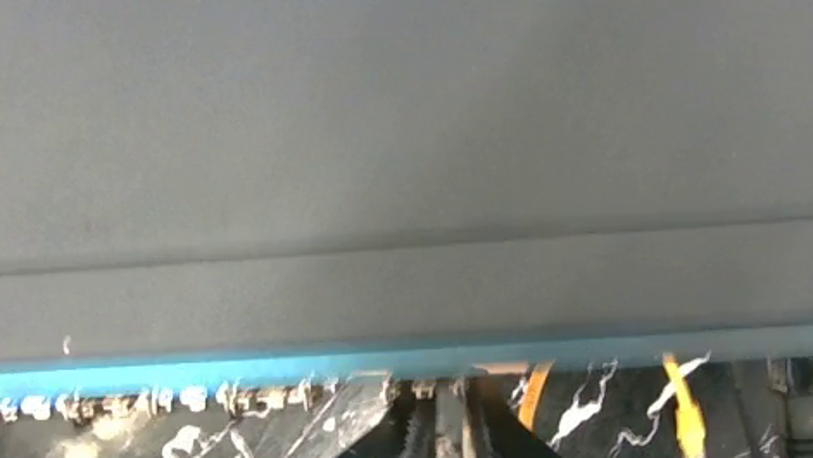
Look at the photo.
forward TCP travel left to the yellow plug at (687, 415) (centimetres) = 13
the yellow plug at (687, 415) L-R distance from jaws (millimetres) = right by 144
